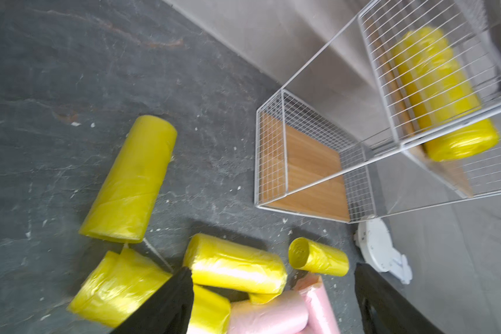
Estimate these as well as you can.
If the robot must leave behind whichever item appears nearer the bottom of the photo, which of the shelf-side yellow roll at pixel column 442, row 96 or the pink roll at pixel column 261, row 324 does it take? Answer: The shelf-side yellow roll
If I tell the robot to shift its gripper rightward in the camera frame, will that help it reach the shelf-side yellow roll at pixel column 442, row 96? Answer: Yes
